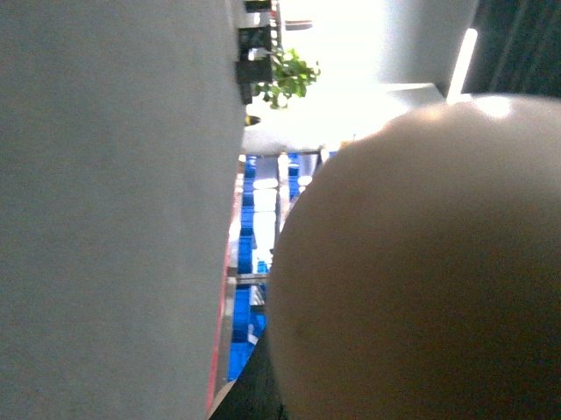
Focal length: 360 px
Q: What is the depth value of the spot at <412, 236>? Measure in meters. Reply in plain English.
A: The spot at <412, 236> has a depth from the camera of 0.065 m.
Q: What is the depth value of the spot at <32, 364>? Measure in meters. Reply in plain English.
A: The spot at <32, 364> has a depth from the camera of 0.235 m.
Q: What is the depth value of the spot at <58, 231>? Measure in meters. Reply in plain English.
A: The spot at <58, 231> has a depth from the camera of 0.267 m.
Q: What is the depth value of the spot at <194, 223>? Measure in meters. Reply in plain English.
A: The spot at <194, 223> has a depth from the camera of 0.629 m.
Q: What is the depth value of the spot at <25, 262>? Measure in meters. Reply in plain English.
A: The spot at <25, 262> has a depth from the camera of 0.235 m.
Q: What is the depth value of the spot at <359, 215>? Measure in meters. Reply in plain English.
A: The spot at <359, 215> has a depth from the camera of 0.071 m.
